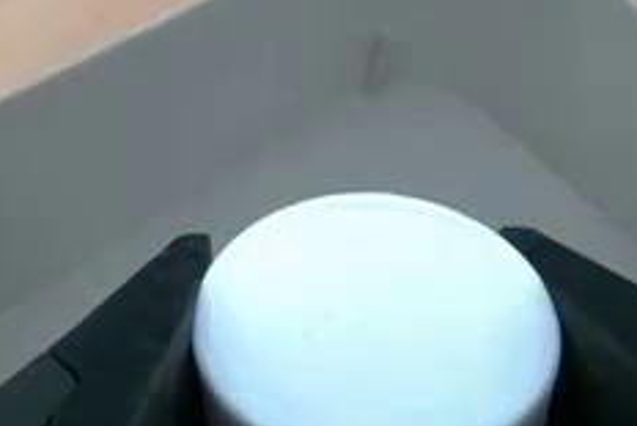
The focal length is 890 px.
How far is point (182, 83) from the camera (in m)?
0.211
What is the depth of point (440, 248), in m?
0.089
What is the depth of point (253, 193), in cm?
22.7
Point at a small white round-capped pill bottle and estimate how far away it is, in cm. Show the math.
Pixel: (380, 342)
Endpoints: (201, 377), (556, 377)
Size in pixels = 556 - 201 = 355 px
Real size: about 3.2 cm
Distance from the camera = focal length * real size / size in pixels = 890 * 3.2 / 355 = 8.0 cm
